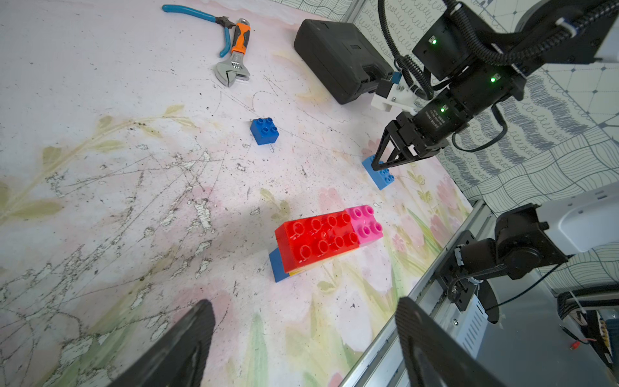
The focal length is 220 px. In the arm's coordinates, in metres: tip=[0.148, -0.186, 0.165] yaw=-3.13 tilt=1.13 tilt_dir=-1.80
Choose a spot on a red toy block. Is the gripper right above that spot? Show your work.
Red toy block: at (314, 238)
Where the gripper would land: (230, 331)
Gap right in the picture: about 0.029 m
Gap up in the picture: about 0.052 m
Picture right, in the arm's axes = (cos(yaw), sin(yaw)) = (cos(-3.13), sin(-3.13)) = (-1.000, -0.012)
Picture up, in the arm's axes = (-sin(yaw), cos(yaw)) = (0.012, -1.000)
Move = gap right * picture right + gap up * picture up = 0.029 * (-1.000, -0.012) + 0.052 * (0.012, -1.000) = (-0.028, -0.052) m
New position = tip + move = (0.148, -0.186) + (-0.028, -0.052) = (0.120, -0.238) m
Length of the move = sqrt((-0.028)^2 + (-0.052)^2) = 0.059 m
Lined up (within 0.02 m)? 0.059 >= 0.02, so no
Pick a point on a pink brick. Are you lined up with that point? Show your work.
Pink brick: at (368, 229)
Where the gripper would land: (230, 331)
Gap right in the picture: about 0.079 m
Gap up in the picture: about 0.067 m
Picture right, in the arm's axes = (cos(yaw), sin(yaw)) = (cos(-3.13), sin(-3.13)) = (-1.000, -0.012)
Picture up, in the arm's axes = (-sin(yaw), cos(yaw)) = (0.012, -1.000)
Move = gap right * picture right + gap up * picture up = 0.079 * (-1.000, -0.012) + 0.067 * (0.012, -1.000) = (-0.078, -0.068) m
New position = tip + move = (0.148, -0.186) + (-0.078, -0.068) = (0.070, -0.254) m
Length of the move = sqrt((-0.078)^2 + (-0.068)^2) = 0.103 m
Lined up (within 0.02 m)? 0.103 >= 0.02, so no
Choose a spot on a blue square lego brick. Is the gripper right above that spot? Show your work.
Blue square lego brick: at (263, 128)
Where the gripper would land: (230, 331)
Gap right in the picture: about -0.005 m (measured parallel to the ground, though from here the point appears right of the landing spot)
Gap up in the picture: about 0.237 m
Picture right, in the arm's axes = (cos(yaw), sin(yaw)) = (cos(-3.13), sin(-3.13)) = (-1.000, -0.012)
Picture up, in the arm's axes = (-sin(yaw), cos(yaw)) = (0.012, -1.000)
Move = gap right * picture right + gap up * picture up = -0.005 * (-1.000, -0.012) + 0.237 * (0.012, -1.000) = (0.008, -0.237) m
New position = tip + move = (0.148, -0.186) + (0.008, -0.237) = (0.156, -0.423) m
Length of the move = sqrt(0.008^2 + (-0.237)^2) = 0.237 m
Lined up (within 0.02 m)? 0.237 >= 0.02, so no
